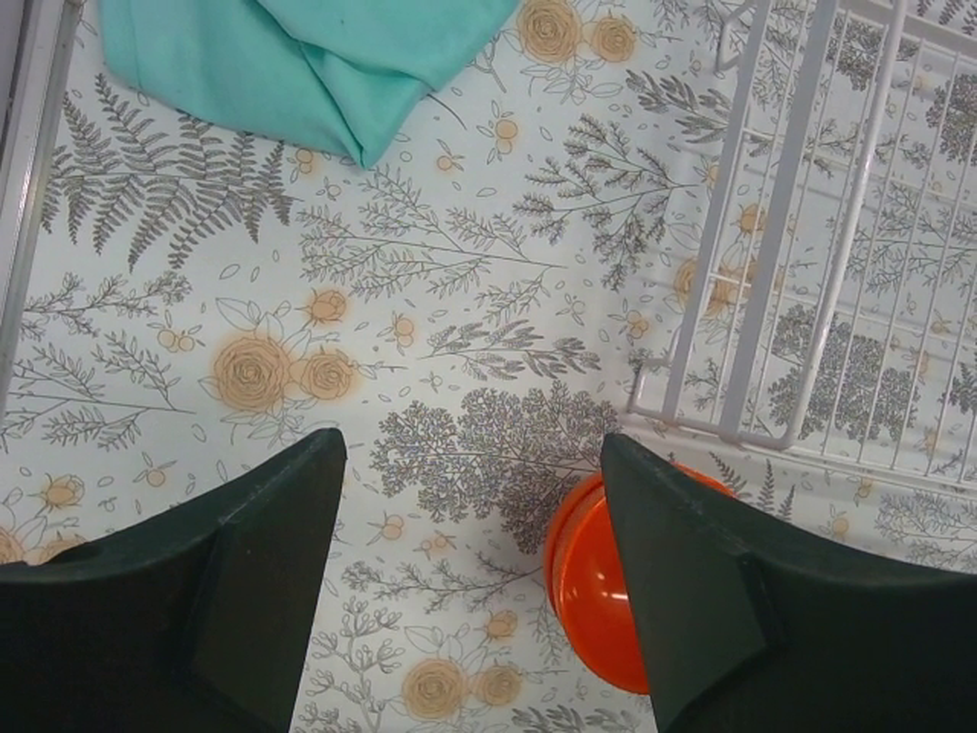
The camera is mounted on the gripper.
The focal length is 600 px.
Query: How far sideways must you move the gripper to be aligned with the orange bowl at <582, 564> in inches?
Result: Right by 2.3 in
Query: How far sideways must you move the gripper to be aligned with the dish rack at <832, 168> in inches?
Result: Right by 9.3 in
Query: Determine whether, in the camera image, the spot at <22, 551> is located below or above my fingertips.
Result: Below
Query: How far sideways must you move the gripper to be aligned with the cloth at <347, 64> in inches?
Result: Left by 2.6 in
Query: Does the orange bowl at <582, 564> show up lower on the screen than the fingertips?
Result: Yes
